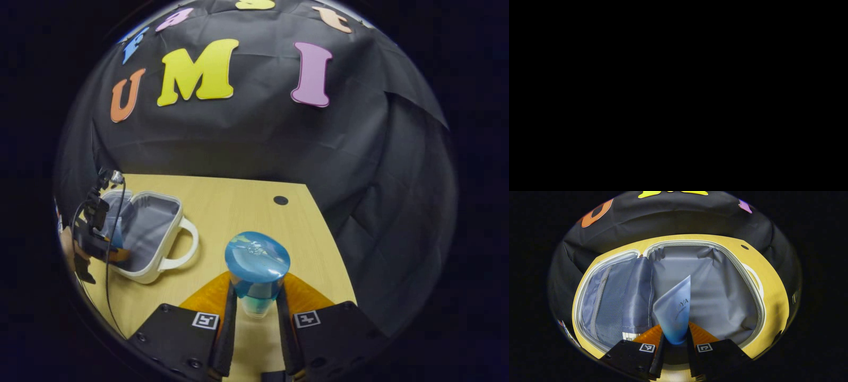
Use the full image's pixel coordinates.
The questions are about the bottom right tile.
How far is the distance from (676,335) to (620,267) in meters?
0.212

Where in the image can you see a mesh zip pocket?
(607, 297)

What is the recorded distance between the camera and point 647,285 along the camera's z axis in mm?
143

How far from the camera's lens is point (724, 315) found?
13.8 centimetres

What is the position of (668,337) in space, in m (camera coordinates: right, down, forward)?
(-0.014, 0.079, 0.097)

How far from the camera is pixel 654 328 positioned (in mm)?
106

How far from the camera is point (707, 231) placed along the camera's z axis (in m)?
0.332

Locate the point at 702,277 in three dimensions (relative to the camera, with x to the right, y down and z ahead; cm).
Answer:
(5.6, -2.5, 18.8)

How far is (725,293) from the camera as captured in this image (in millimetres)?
162

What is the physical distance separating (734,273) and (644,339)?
202mm

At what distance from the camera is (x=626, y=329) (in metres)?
0.079

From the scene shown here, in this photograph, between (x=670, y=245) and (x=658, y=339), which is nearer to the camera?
(x=658, y=339)

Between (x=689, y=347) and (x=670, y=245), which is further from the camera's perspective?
(x=670, y=245)

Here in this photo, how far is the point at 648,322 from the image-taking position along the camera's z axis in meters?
0.111

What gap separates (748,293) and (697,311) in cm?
10.5

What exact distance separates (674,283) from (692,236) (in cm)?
33.8

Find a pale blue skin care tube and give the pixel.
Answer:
[675,307]

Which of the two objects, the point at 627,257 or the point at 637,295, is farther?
the point at 627,257

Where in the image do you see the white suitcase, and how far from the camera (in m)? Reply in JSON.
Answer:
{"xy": [748, 278], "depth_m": 0.110}

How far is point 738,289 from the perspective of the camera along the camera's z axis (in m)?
0.137
